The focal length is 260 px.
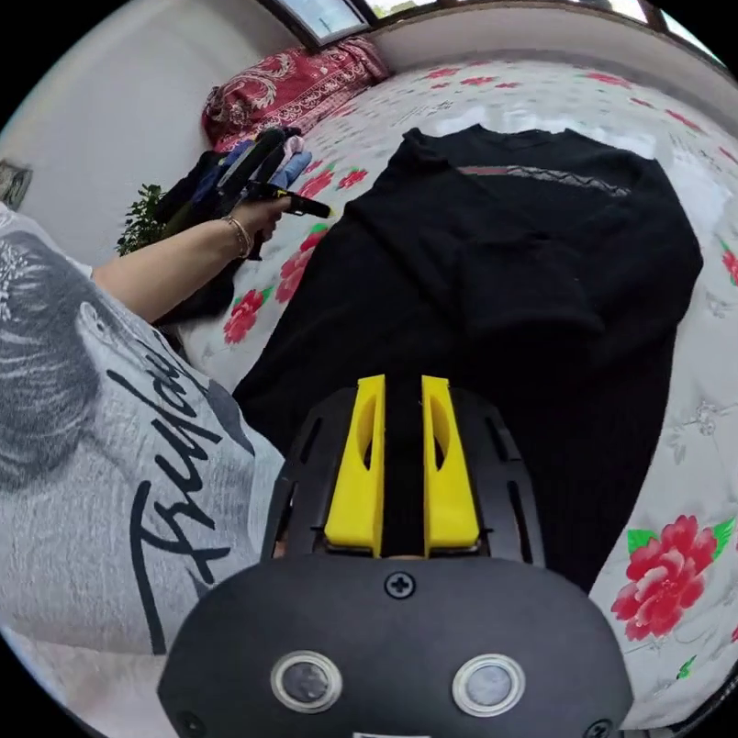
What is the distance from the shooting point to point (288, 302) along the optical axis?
359 mm

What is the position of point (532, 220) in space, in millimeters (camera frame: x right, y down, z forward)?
(178, -168, 226)

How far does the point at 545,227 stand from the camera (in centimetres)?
21.5

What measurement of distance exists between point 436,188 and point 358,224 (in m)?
0.125

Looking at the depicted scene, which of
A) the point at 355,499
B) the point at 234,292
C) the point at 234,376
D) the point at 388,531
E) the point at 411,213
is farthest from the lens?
the point at 234,292

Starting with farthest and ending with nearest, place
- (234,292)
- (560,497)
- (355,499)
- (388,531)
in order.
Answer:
1. (234,292)
2. (388,531)
3. (560,497)
4. (355,499)

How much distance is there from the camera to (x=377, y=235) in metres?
0.325

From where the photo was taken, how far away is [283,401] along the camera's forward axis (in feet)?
0.966

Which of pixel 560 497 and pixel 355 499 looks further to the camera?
pixel 560 497

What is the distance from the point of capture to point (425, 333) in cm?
23.6

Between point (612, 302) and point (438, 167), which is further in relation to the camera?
point (438, 167)

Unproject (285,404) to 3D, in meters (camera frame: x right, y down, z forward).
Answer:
(-0.097, 0.040, 0.290)

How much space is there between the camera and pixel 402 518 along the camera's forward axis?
193 mm

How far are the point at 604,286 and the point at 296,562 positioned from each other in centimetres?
27.0

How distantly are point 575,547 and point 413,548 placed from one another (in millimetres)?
131

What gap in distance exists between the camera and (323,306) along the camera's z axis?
31.7 centimetres

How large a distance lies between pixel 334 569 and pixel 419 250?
303 millimetres

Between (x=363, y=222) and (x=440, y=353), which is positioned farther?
(x=363, y=222)

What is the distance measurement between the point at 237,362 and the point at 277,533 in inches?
15.72

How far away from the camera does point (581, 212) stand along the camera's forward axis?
0.198 metres

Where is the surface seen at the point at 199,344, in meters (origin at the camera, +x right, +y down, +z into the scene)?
(-0.382, -0.059, 0.514)

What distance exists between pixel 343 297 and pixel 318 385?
110 mm

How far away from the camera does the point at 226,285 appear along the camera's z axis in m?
0.508
